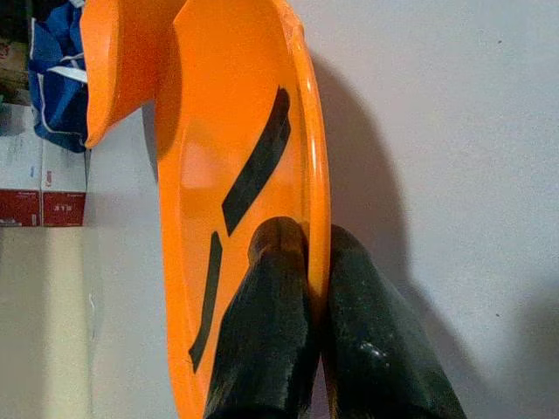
- From the viewpoint of this shot, is pixel <459, 62> under 0.2 metres away?
a. No
b. Yes
- b
- From the viewpoint of this shot, is pixel <485, 156> under 0.045 metres away?
a. Yes
b. No
- b
- From the viewpoint of this shot, is pixel <202, 374> under 0.1 metres away?
a. Yes
b. No
- b
- From the viewpoint of this shot, is pixel <188, 239> under 0.5 metres away?
a. No
b. Yes
- b
- From the viewpoint of this shot, is pixel <479, 192> under 0.13 metres away?
a. No
b. Yes
- b
